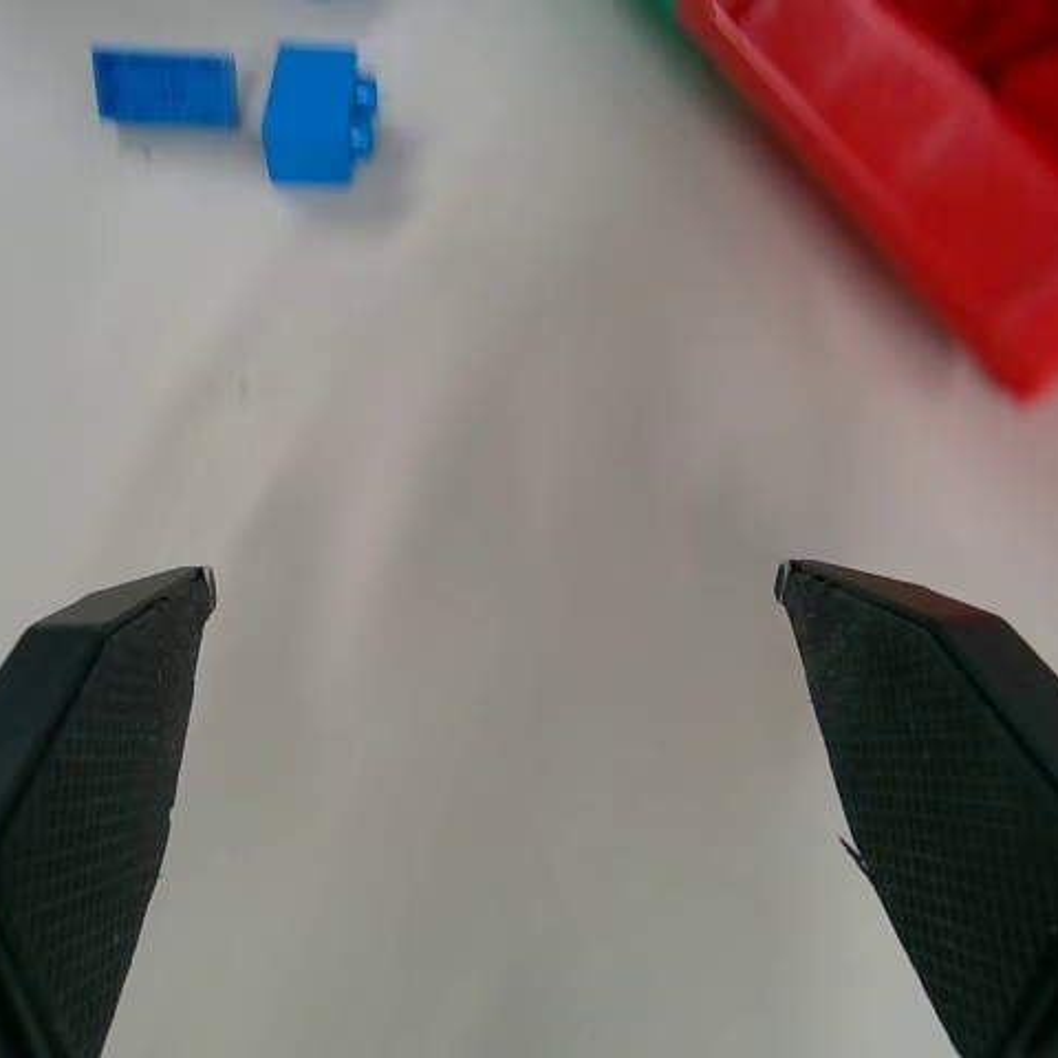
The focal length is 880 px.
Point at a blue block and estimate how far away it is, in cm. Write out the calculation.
Position in the image: (322, 109)
Opposite edges: (316, 181), (323, 47)
Size in pixels = √((323 − 316)² + (181 − 47)²) = 134 px
True size ≈ 3.2 cm
Depth = focal length × true size / size in pixels = 880 × 3.2 / 134 = 21.0 cm
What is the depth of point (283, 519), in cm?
16.9
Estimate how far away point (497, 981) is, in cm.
11.7
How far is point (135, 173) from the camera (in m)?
0.22
